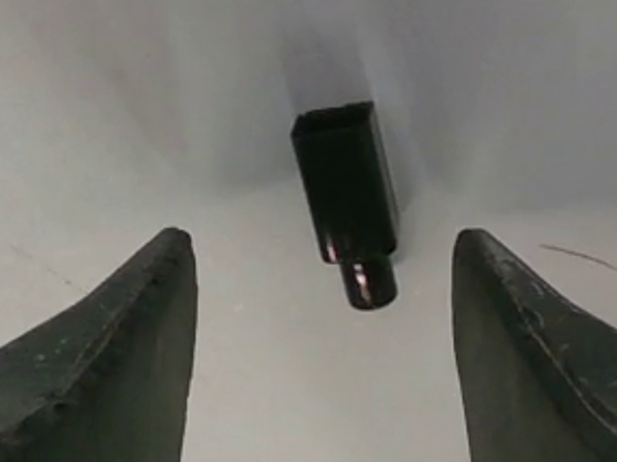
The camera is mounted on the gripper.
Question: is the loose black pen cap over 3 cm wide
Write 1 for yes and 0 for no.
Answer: 0

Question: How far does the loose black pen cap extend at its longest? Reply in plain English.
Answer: It comes to about 3.5 cm.

